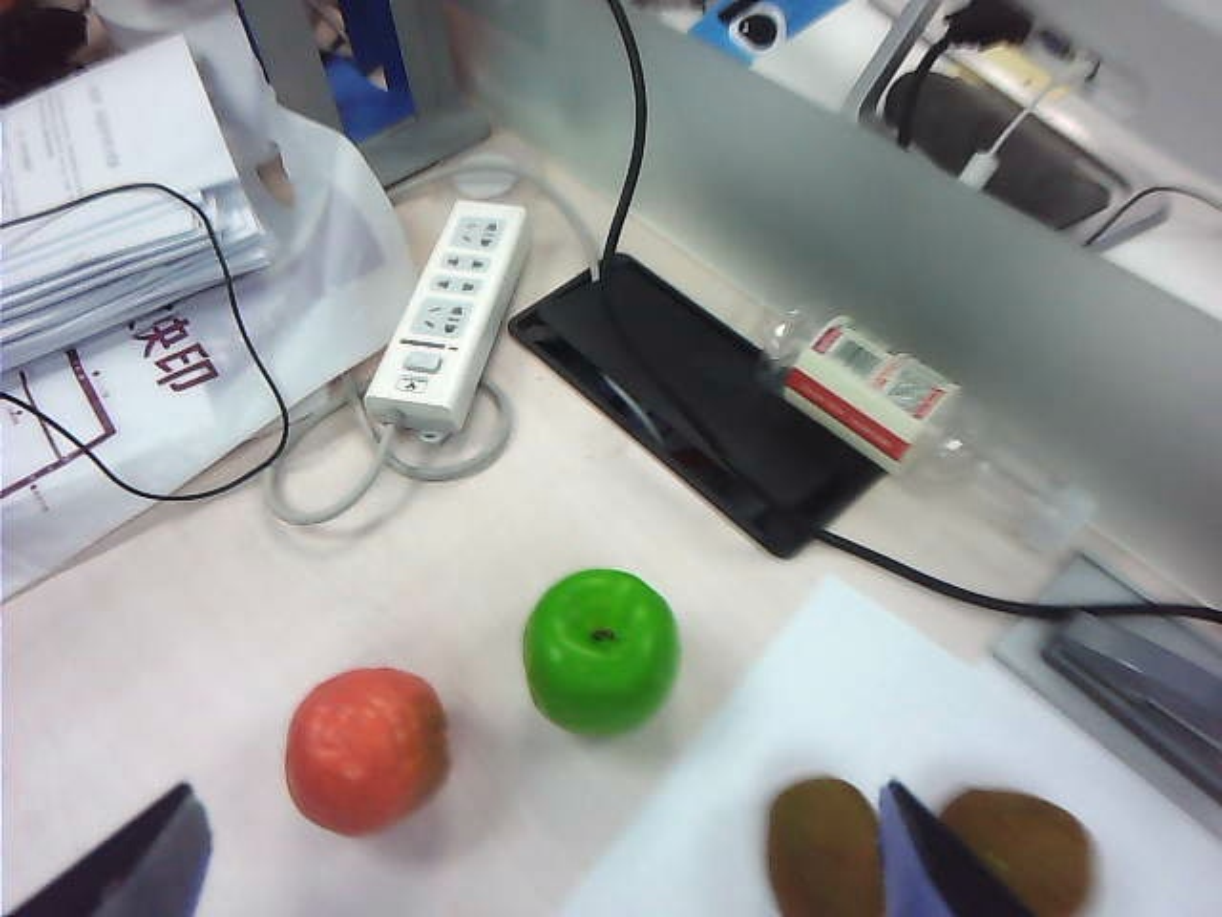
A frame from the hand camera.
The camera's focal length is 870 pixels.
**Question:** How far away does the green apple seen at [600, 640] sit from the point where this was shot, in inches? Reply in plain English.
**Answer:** From where the picture was taken, the green apple seen at [600, 640] is about 16.1 in away.

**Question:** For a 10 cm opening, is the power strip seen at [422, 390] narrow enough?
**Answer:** Yes.

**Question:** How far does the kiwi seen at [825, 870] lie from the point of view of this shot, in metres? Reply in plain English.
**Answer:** In this image, the depth of the kiwi seen at [825, 870] is roughly 0.372 m.

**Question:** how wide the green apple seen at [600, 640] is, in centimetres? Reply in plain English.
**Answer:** From the image, the width of the green apple seen at [600, 640] is estimated at 7.5 cm.

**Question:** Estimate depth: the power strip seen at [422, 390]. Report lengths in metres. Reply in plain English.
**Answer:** The range from the camera to the power strip seen at [422, 390] is 0.533 m.

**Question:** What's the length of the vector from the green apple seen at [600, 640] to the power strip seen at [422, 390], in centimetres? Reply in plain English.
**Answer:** The distance separating the green apple seen at [600, 640] and the power strip seen at [422, 390] is roughly 20.9 cm.

